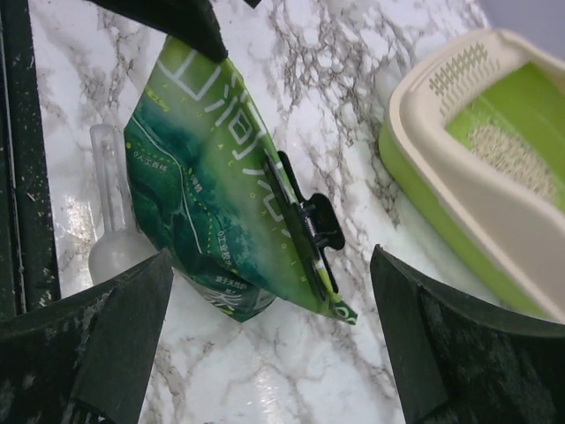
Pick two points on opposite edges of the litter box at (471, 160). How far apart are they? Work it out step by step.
True size ≈ 30.7 cm
Edges: (471, 32), (471, 268)
Size in the image = 268 - 32 = 236 px
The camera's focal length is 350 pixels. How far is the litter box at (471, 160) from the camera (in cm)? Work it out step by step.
Depth = focal length * true size / size in the image = 350 * 30.7 / 236 = 45.5 cm
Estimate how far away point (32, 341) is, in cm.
6.7
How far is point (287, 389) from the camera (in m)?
0.351
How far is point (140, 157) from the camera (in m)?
0.260
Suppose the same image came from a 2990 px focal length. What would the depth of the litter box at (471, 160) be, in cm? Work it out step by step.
Depth = focal length * true size / size in the image = 2990 * 30.7 / 236 = 389.0 cm
